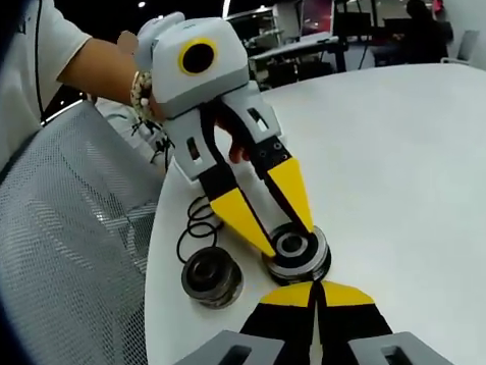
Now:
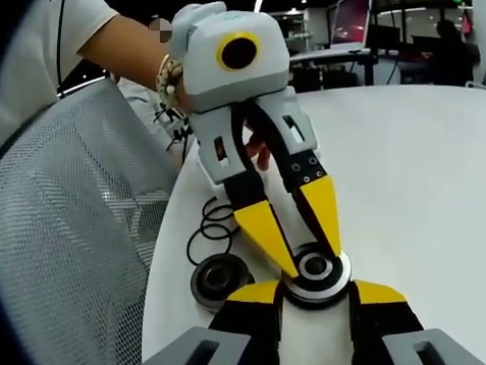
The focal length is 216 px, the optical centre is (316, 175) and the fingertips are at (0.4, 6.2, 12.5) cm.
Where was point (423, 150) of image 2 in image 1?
[396, 127]
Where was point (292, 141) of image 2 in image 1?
[258, 130]
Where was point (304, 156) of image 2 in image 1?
[269, 143]
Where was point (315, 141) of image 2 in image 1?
[278, 127]
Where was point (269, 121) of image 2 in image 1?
[235, 116]
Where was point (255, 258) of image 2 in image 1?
[238, 247]
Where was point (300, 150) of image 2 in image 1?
[264, 138]
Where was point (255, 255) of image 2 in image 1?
[238, 244]
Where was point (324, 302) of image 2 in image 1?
[302, 277]
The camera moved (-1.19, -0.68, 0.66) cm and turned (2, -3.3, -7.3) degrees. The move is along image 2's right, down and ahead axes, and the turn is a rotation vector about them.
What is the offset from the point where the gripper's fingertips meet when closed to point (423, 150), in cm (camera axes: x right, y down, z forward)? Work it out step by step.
Match in image 1: (396, 127)
Lens distortion: too large to triangulate
Depth by eye ≈ 26.1 cm
Right of the camera ≈ 14.2 cm
Down from the camera ≈ -3.3 cm
Offset = (right, down, depth) − fingertips = (14.2, -3.3, 26.1) − (0.4, 6.2, 12.5) = (13.8, -9.5, 13.6) cm
Between the fingers? no
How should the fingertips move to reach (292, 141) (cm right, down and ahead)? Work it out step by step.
Match in image 1: (258, 130)
Lens distortion: too large to triangulate
Depth by eye ≈ 14.0 cm
Right of the camera = (x − centre x) × depth / focal length = (292 − 316) × 14.0 / 216 = -1.6 cm
Down from the camera = (y − centre y) × depth / focal length = (141 − 175) × 14.0 / 216 = -2.2 cm
Offset = (right, down, depth) − fingertips = (-1.6, -2.2, 14.0) − (0.4, 6.2, 12.5) = (-2.0, -8.4, 1.5) cm
Between the fingers? no
